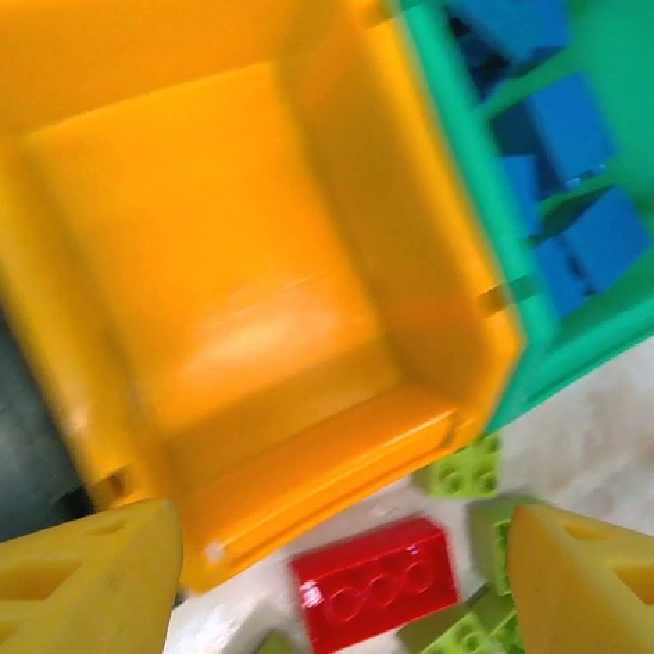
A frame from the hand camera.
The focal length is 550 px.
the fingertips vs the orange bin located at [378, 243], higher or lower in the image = lower
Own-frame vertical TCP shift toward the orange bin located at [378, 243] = up
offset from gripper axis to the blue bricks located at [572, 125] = 9.3 centimeters to the right, 5.0 centimeters up
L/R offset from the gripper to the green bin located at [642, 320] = 12.4 centimeters to the right
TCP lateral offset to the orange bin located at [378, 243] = 1.2 centimeters to the right
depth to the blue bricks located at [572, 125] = 22.3 centimeters
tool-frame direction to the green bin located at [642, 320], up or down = down
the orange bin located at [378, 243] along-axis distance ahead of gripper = 12.3 centimeters
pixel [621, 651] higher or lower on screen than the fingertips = lower
